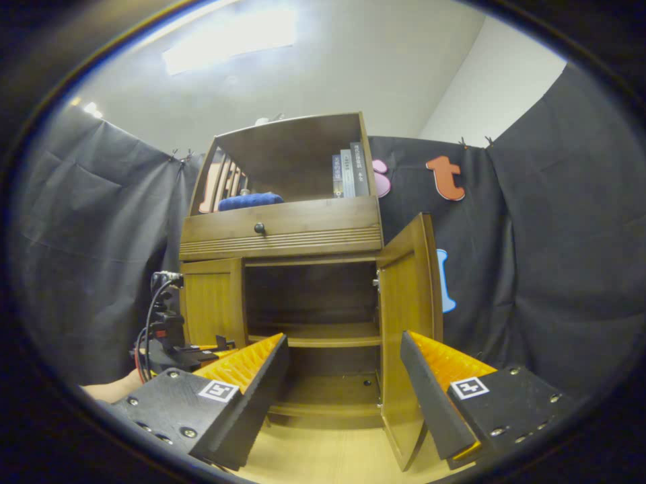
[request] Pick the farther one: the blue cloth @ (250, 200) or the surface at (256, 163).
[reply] The surface at (256, 163)
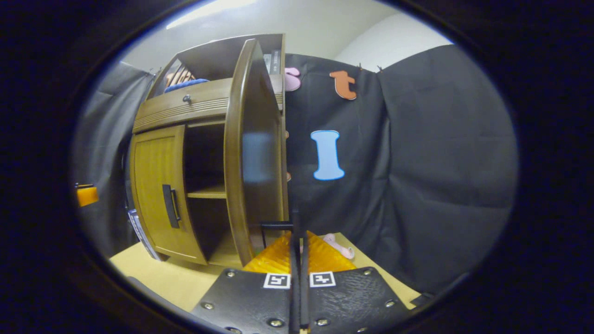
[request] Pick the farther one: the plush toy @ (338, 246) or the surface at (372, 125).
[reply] The surface at (372, 125)
